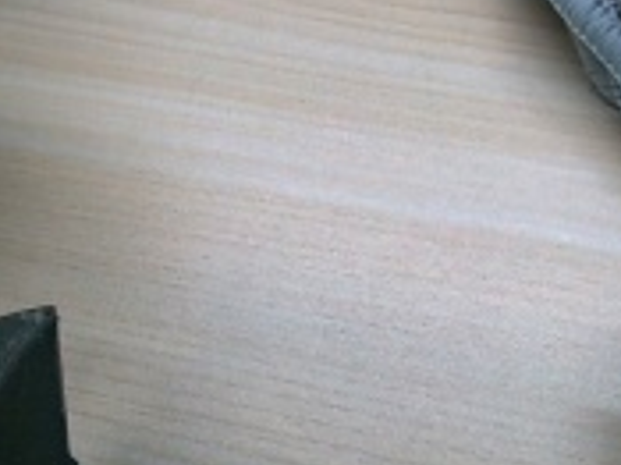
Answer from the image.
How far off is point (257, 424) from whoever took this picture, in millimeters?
107
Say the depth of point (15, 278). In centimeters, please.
12.3
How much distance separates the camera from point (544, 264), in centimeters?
12.0
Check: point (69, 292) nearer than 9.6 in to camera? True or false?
true
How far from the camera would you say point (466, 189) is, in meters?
0.128
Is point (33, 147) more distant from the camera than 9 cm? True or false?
true
